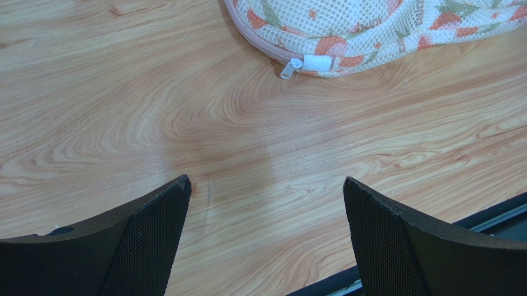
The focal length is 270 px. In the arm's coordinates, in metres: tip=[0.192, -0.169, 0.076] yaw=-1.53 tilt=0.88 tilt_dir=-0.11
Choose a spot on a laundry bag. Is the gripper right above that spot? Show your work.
Laundry bag: at (332, 38)
Spot straight below the gripper: (250, 173)
Offset right in the picture ≈ 0.054 m
Offset up in the picture ≈ 0.102 m
Picture right, in the arm's axes = (cos(yaw), sin(yaw)) = (cos(-1.53), sin(-1.53)) = (0.041, -0.999)
Picture up, in the arm's axes = (-sin(yaw), cos(yaw)) = (0.999, 0.041)
Move = offset right · picture right + offset up · picture up = 0.054 · (0.041, -0.999) + 0.102 · (0.999, 0.041) = (0.104, -0.050) m
Goal = tip + move = (0.192, -0.169) + (0.104, -0.050) = (0.296, -0.219) m
Distance to move = √(0.104² + (-0.050)²) = 0.115 m
Lined up (within 0.02 m)? 0.115 ≥ 0.02, so no
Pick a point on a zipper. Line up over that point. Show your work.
Zipper: at (297, 61)
Spot straight below the gripper: (250, 173)
Offset right in the picture ≈ 0.030 m
Offset up in the picture ≈ 0.085 m
Picture right, in the arm's axes = (cos(yaw), sin(yaw)) = (cos(-1.53), sin(-1.53)) = (0.041, -0.999)
Picture up, in the arm's axes = (-sin(yaw), cos(yaw)) = (0.999, 0.041)
Move = offset right · picture right + offset up · picture up = 0.030 · (0.041, -0.999) + 0.085 · (0.999, 0.041) = (0.086, -0.026) m
Goal = tip + move = (0.192, -0.169) + (0.086, -0.026) = (0.278, -0.195) m
Distance to move = √(0.086² + (-0.026)²) = 0.090 m
Lined up before the move (within 0.02 m)? 0.090 ≥ 0.02, so no
